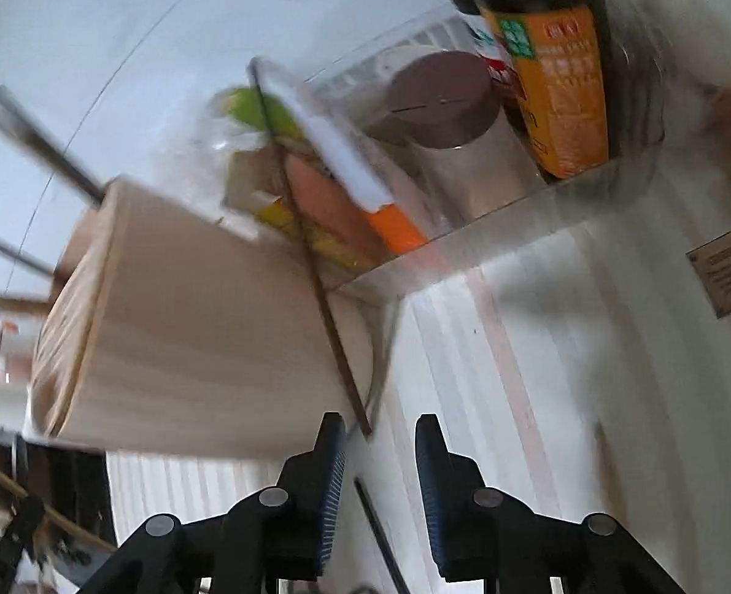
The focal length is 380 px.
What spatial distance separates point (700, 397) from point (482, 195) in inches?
7.52

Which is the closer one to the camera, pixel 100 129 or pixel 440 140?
pixel 440 140

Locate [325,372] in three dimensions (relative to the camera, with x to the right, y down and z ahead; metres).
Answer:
(-0.026, 0.049, 0.244)

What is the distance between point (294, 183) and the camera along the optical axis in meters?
0.223

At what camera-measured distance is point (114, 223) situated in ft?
0.457

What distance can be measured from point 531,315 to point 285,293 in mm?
163

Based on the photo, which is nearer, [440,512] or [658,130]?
[440,512]

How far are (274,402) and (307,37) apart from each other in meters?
0.266

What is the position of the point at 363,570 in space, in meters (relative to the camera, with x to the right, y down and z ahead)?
(-0.003, 0.207, 0.236)

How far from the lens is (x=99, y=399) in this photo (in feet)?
0.428

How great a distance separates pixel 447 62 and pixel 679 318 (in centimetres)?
21.2

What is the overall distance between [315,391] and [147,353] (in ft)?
0.391

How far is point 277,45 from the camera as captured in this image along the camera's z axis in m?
0.243

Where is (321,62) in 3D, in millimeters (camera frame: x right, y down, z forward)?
(-37, -191, 264)

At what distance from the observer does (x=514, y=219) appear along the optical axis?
243 mm

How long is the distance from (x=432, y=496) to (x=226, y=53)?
1.020ft

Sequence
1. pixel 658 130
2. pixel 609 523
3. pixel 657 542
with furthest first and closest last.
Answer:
pixel 658 130, pixel 657 542, pixel 609 523

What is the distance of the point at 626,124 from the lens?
0.631 feet

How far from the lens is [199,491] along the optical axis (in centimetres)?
35.6

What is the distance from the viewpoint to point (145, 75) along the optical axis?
22.7 centimetres

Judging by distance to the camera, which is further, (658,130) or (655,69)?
(658,130)

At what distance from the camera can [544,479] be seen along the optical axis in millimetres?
200

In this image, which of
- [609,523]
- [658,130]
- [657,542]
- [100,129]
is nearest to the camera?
[609,523]
